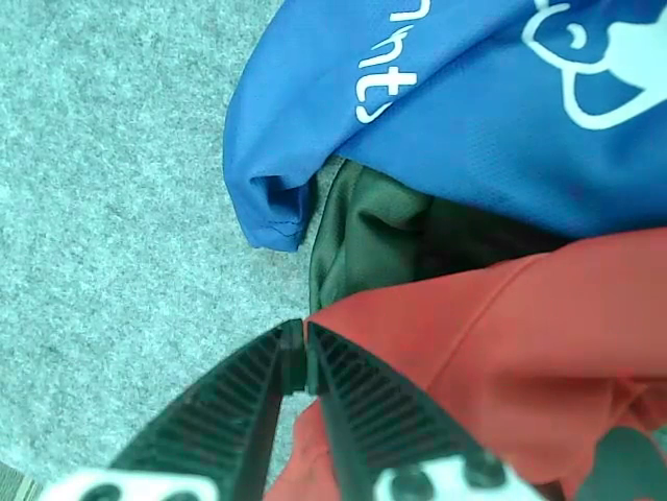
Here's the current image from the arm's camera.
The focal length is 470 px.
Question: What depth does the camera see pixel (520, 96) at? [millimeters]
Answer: I'd say 130 mm.

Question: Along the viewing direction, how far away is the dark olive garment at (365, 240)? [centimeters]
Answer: I'd say 15.9 cm.

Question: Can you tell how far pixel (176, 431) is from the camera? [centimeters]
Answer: About 8.5 cm.

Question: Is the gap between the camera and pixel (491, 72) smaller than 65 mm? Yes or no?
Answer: no

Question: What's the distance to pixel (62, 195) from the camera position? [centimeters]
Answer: That's 22.0 cm.

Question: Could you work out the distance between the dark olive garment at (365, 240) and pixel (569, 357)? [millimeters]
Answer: I'd say 74 mm.

